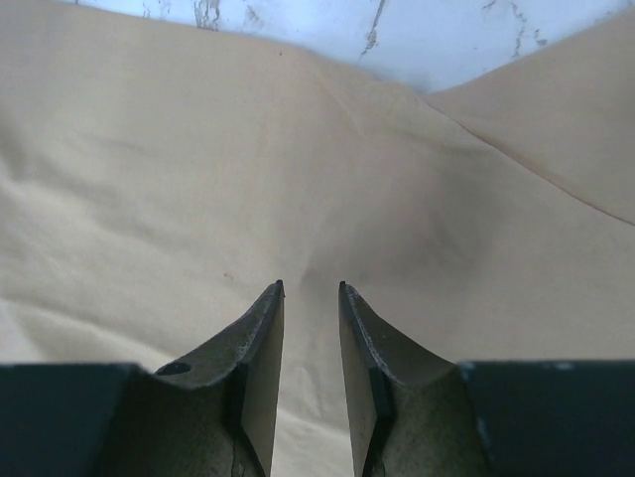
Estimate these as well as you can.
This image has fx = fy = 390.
finger-to-tan cloth located at (186, 168) gap	8.3 centimeters
